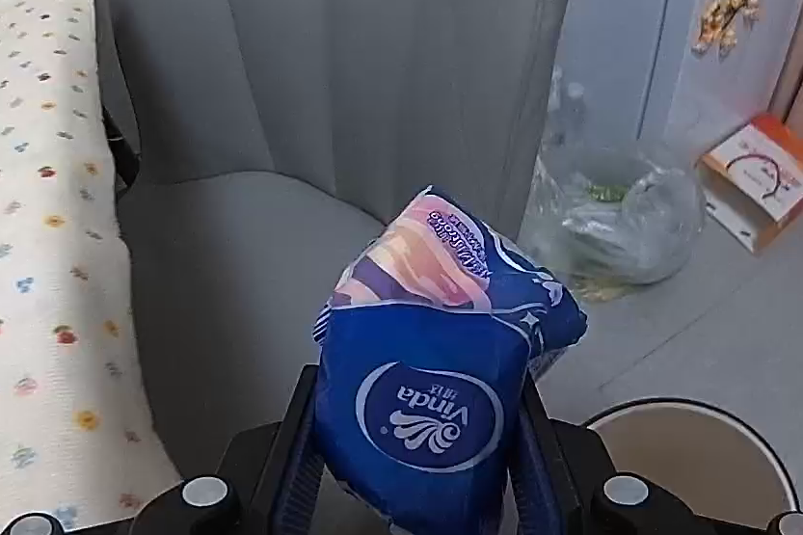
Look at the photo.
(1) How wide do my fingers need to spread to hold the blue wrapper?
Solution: 4.0 cm wide.
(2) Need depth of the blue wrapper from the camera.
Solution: Estimated at 10.6 cm.
